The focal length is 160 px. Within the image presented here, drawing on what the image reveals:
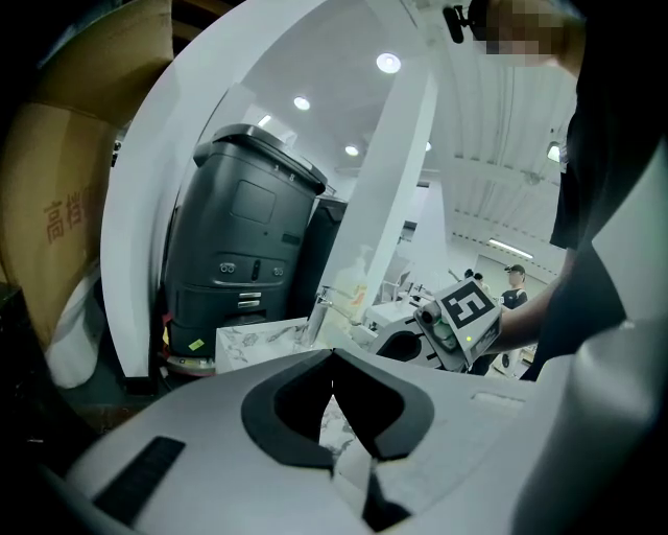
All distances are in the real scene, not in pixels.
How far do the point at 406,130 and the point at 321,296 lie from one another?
2.868ft

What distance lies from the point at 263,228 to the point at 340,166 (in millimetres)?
6154

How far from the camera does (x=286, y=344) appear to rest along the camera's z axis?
37.6 cm

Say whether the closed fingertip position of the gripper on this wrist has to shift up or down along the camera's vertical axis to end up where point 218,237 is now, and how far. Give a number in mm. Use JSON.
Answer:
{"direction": "up", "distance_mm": 155}

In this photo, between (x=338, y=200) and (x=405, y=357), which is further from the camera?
(x=338, y=200)

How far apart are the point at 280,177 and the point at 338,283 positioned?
0.463 m

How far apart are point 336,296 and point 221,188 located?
1.643 feet

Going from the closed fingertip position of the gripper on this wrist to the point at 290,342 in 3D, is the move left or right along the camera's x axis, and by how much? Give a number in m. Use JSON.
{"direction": "left", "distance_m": 0.123}

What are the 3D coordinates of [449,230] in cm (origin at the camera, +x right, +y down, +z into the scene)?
(328.9, -107.2, 385.1)

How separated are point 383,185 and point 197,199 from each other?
2.428 feet

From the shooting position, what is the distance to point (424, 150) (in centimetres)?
69.4

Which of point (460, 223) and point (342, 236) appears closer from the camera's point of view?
point (342, 236)

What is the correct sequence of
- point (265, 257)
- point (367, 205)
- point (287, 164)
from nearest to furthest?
point (287, 164), point (265, 257), point (367, 205)

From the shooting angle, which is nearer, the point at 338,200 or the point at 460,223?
the point at 338,200

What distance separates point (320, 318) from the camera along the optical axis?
0.398m

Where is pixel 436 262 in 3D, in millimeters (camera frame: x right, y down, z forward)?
(3231, -163, 4443)

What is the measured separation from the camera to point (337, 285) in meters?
0.441

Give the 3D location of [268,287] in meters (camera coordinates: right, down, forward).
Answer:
(-0.296, 0.091, 0.685)

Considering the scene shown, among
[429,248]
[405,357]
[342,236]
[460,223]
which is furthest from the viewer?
[429,248]

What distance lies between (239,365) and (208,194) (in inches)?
20.00

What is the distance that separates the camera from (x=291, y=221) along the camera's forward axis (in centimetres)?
66.4

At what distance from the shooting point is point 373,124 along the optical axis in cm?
352.5

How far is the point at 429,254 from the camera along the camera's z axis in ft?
15.215

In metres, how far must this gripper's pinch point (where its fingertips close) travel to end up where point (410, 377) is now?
0.058

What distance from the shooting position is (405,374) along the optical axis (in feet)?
0.205

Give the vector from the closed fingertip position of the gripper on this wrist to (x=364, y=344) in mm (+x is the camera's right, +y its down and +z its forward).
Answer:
(101, 216, 409)

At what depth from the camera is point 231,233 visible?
0.483 m
